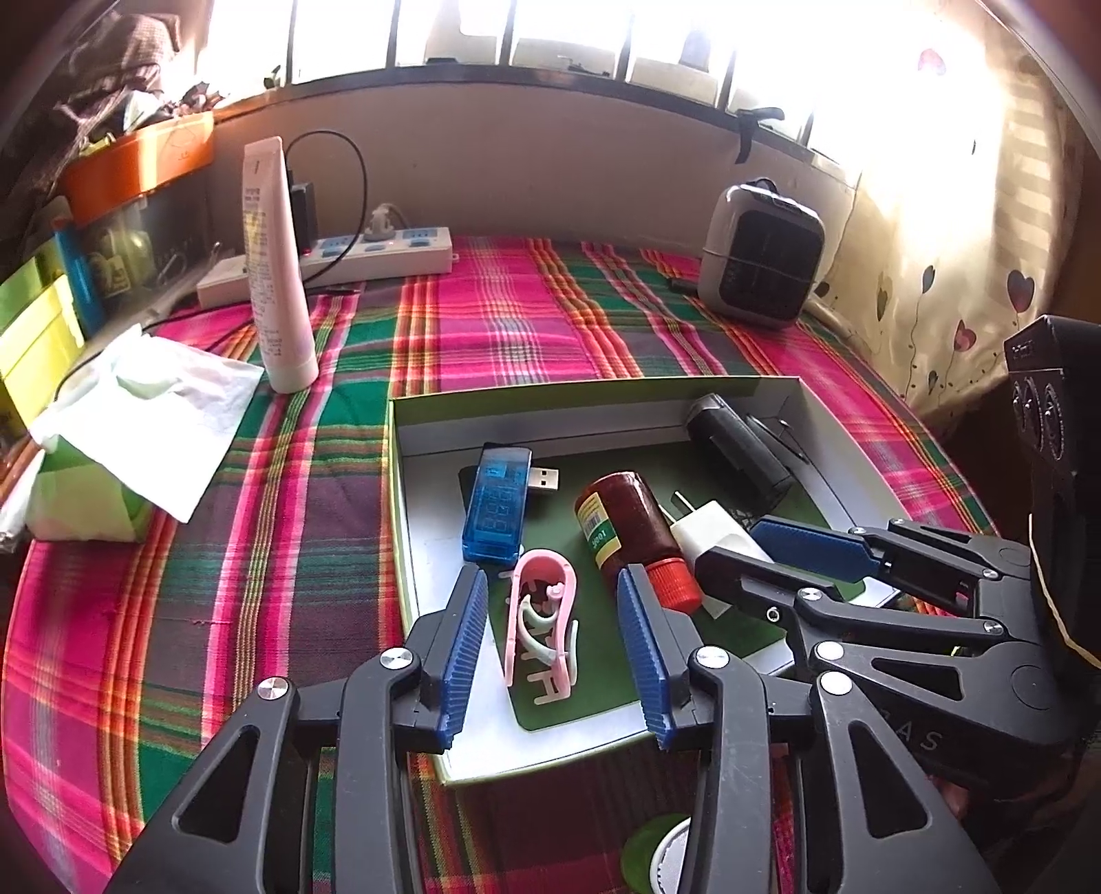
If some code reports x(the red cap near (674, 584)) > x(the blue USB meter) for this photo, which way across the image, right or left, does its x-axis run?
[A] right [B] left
[A] right

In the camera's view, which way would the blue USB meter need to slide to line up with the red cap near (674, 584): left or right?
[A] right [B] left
[A] right

